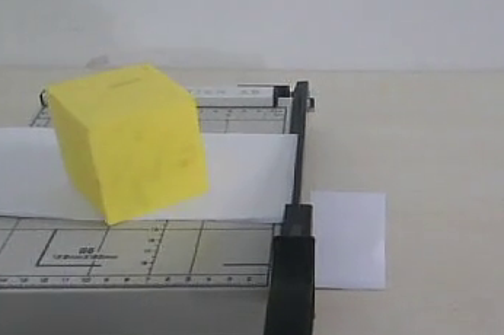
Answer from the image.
To fit around the yellow cube seen at (126, 123), the fingers should spread 8.2 cm.
In this image, the depth of the paper seen at (348, 220) is roughly 47.0 cm.
The yellow cube seen at (126, 123) appears at a camera distance of 37.1 cm.
